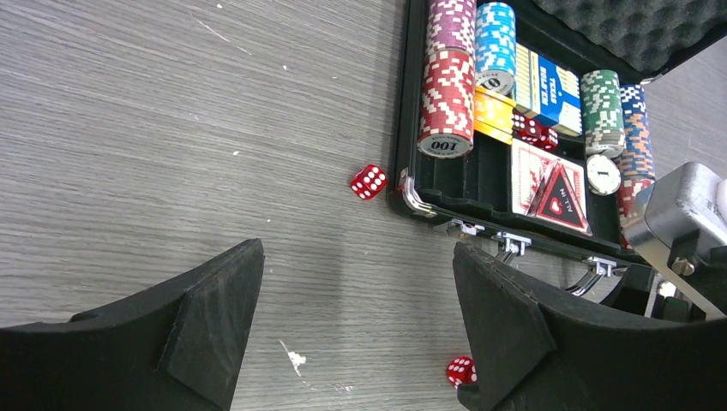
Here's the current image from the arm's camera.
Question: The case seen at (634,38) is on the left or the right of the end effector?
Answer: Right, I think.

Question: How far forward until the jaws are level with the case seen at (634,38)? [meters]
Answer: I'd say 0.281 m.

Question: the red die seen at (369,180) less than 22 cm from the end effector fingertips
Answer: yes

